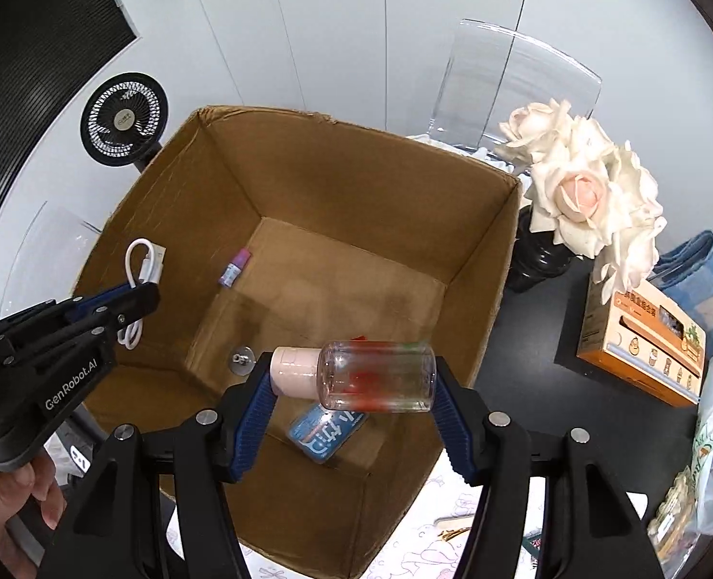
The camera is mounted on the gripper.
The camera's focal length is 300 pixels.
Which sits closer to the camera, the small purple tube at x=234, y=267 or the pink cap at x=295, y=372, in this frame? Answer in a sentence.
Comparing the small purple tube at x=234, y=267 and the pink cap at x=295, y=372, the smaller distance from the camera belongs to the pink cap.
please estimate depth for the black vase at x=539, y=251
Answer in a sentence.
The estimated depth of the black vase at x=539, y=251 from the camera is 281 millimetres.
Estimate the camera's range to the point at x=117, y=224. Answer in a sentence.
From the look of it, the point at x=117, y=224 is 191 millimetres from the camera.
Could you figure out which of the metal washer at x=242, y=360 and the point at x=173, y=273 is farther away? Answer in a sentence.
Of the metal washer at x=242, y=360 and the point at x=173, y=273, the camera is farther from the metal washer at x=242, y=360.
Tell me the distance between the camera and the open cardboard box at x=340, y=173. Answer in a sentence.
Measured from the camera, the open cardboard box at x=340, y=173 is 242 millimetres away.
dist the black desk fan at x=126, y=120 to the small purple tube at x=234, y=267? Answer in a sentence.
A string stretched from the black desk fan at x=126, y=120 to the small purple tube at x=234, y=267 would measure 497 millimetres.
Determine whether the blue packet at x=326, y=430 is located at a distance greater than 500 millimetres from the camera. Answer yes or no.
No
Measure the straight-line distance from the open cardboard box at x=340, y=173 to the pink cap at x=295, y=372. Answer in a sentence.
As the crow flies, the open cardboard box at x=340, y=173 to the pink cap at x=295, y=372 is 192 millimetres.
